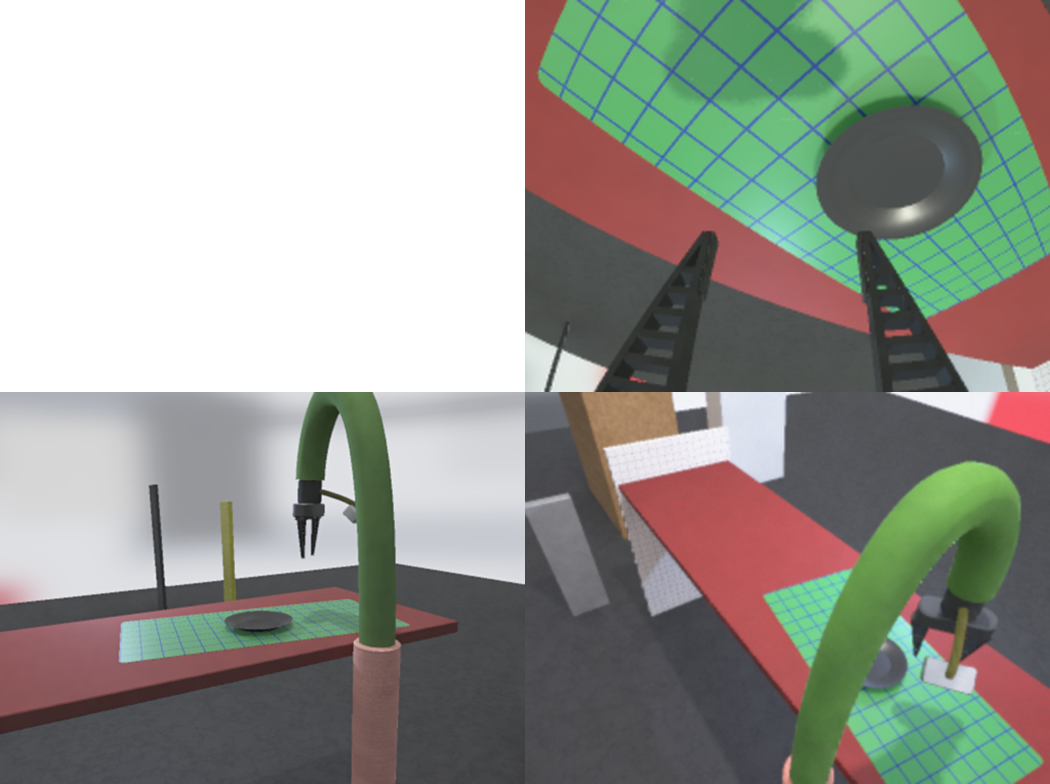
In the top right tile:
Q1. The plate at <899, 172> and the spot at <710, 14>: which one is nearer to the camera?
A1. the spot at <710, 14>

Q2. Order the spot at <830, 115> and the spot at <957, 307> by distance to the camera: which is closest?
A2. the spot at <830, 115>

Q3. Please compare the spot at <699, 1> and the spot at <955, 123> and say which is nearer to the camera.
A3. the spot at <699, 1>

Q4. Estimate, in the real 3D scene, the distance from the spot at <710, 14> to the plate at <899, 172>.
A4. 22.0 centimeters

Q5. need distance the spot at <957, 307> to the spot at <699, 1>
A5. 58.1 centimeters

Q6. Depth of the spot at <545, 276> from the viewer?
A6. 195.5 centimeters

